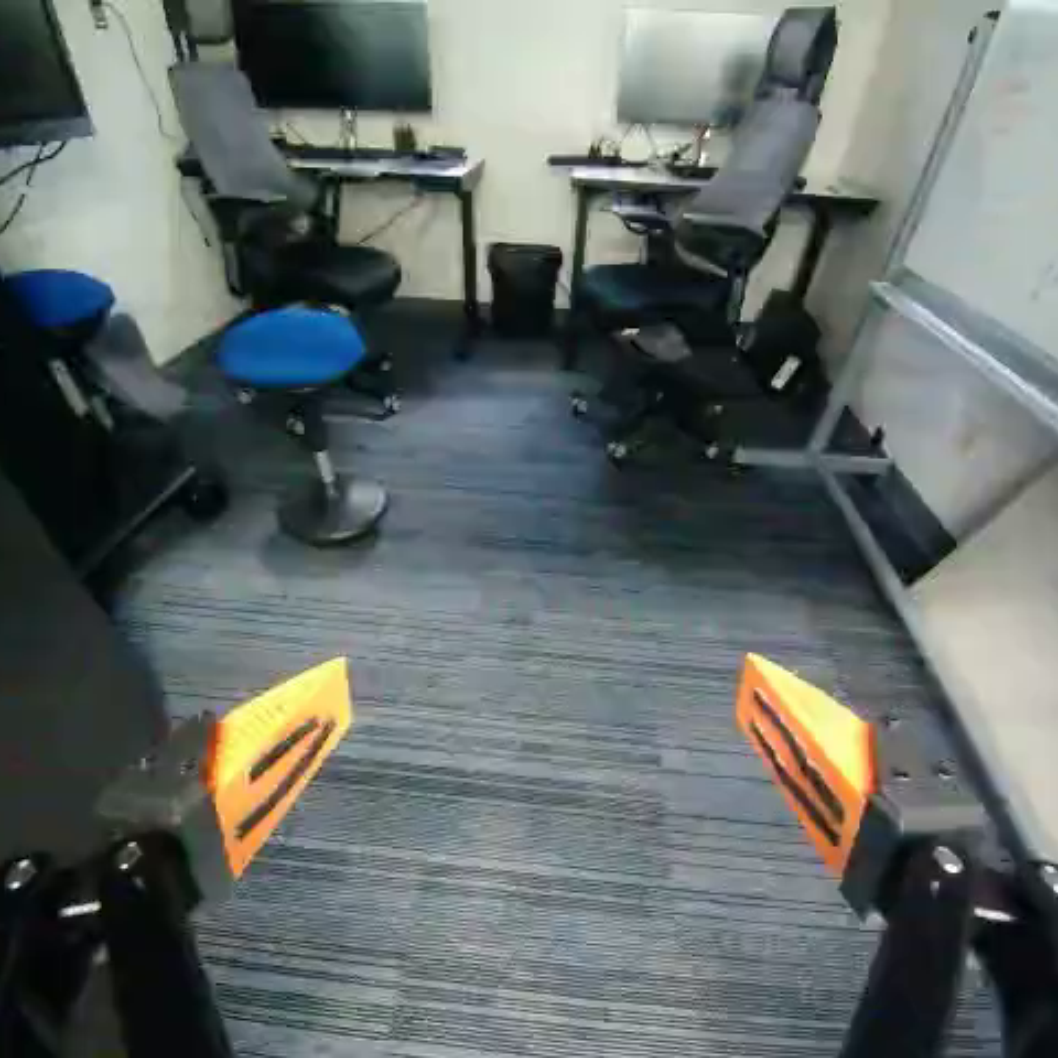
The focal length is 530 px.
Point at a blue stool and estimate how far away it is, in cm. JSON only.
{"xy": [283, 353], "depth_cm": 116.8}
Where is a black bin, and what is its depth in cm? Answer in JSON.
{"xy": [523, 265], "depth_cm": 253.2}
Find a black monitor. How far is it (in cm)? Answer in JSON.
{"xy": [307, 54], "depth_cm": 216.4}
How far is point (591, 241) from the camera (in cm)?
263.8
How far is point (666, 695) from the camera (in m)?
1.19
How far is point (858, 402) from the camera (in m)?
2.08
